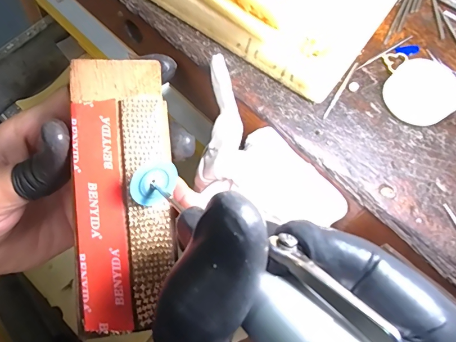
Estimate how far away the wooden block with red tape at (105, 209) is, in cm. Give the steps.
Edge pixels: (116, 60), (128, 333)
Real size ≈ 12.6 cm
Size in the image = √((128 − 116)² + (333 − 60)²) = 273 px
Focal length ≈ 360 px
Depth = focal length × real size / size in the image = 360 × 12.6 / 273 = 16.6 cm
